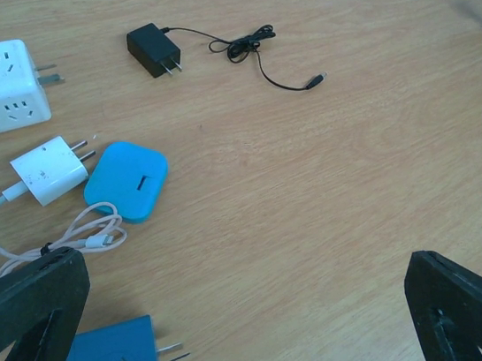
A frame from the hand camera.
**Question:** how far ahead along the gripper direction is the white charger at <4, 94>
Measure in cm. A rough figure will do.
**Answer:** Around 19 centimeters

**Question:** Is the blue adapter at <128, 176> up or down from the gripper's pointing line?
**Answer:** Down

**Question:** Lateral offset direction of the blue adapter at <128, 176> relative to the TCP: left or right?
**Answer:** Left

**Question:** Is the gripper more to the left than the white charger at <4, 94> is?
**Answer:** No

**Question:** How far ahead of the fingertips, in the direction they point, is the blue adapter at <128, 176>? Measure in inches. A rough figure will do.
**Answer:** Around 7 inches

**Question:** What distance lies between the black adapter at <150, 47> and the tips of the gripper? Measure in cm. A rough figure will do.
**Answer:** Around 31 centimeters

